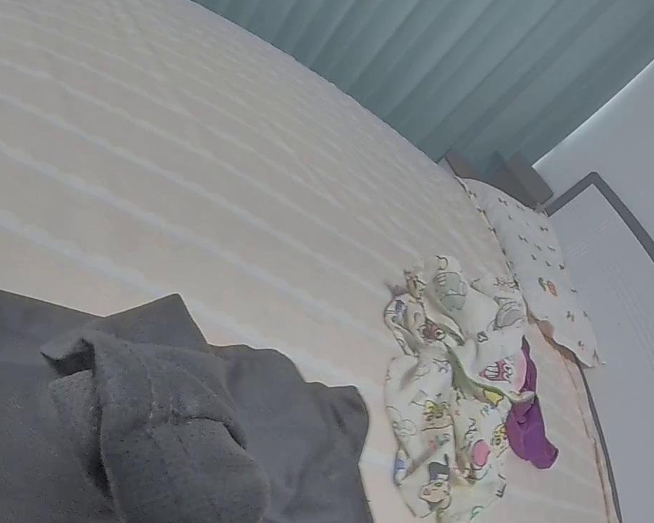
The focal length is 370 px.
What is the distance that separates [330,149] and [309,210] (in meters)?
0.269

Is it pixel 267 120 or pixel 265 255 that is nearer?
pixel 265 255

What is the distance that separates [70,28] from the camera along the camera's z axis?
469mm

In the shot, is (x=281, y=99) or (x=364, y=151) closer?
(x=281, y=99)

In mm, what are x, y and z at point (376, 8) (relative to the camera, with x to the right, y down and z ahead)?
(235, -954, 1340)

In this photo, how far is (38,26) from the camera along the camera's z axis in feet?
1.376

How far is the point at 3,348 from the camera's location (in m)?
0.152

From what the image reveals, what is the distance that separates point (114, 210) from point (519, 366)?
21.64 inches

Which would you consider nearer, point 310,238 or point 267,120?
point 310,238

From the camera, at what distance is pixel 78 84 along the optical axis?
0.381 m

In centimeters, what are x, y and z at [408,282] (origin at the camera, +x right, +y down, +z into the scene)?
(10.9, 2.6, 51.0)

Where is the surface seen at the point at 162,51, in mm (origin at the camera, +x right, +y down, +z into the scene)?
(-265, -391, 589)

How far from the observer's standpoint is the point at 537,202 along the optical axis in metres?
1.585

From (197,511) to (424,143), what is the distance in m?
1.865

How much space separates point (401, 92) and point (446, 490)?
1.566 meters

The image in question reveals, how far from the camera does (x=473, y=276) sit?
85.5cm

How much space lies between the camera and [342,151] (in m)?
0.789

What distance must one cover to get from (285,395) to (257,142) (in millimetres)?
412

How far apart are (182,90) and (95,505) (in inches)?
22.25

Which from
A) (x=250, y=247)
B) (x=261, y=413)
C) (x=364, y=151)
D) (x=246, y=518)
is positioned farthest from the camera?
(x=364, y=151)

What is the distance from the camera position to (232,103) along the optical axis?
60.4cm

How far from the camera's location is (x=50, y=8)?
18.93 inches

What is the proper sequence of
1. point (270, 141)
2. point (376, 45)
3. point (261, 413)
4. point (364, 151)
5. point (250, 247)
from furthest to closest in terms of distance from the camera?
1. point (376, 45)
2. point (364, 151)
3. point (270, 141)
4. point (250, 247)
5. point (261, 413)
